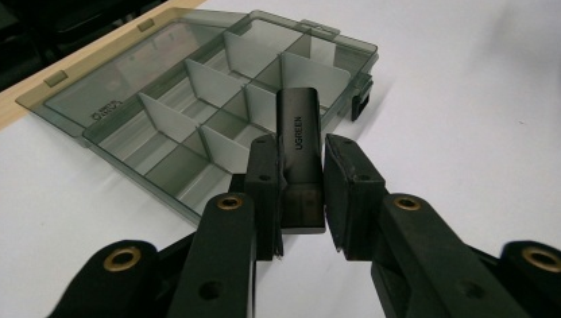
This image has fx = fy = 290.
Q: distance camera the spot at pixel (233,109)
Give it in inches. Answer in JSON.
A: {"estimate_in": 8.5}
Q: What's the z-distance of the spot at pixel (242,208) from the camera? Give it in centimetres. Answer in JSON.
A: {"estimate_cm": 7.1}
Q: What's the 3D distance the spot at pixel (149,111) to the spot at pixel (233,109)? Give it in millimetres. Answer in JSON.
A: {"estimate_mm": 67}
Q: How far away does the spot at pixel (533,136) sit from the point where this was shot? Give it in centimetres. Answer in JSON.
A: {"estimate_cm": 22.9}
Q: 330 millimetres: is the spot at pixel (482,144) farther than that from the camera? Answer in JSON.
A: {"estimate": false}
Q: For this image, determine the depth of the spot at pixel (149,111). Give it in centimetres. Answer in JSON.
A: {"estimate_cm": 22.4}
